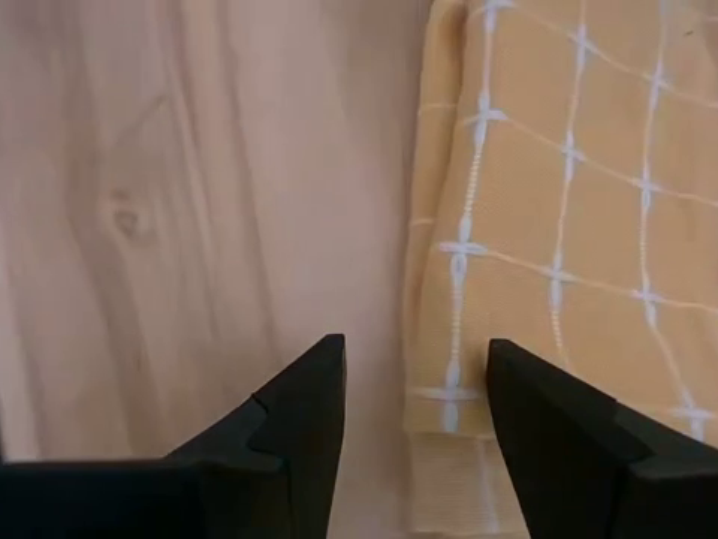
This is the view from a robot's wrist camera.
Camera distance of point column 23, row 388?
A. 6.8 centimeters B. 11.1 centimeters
B

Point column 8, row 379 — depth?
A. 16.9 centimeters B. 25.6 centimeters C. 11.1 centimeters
C

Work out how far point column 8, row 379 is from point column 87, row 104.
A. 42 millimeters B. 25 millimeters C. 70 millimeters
C

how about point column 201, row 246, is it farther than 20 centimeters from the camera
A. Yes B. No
B

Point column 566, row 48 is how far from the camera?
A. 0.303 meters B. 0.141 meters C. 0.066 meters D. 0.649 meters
B

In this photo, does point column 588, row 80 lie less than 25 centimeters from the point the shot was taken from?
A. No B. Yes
B

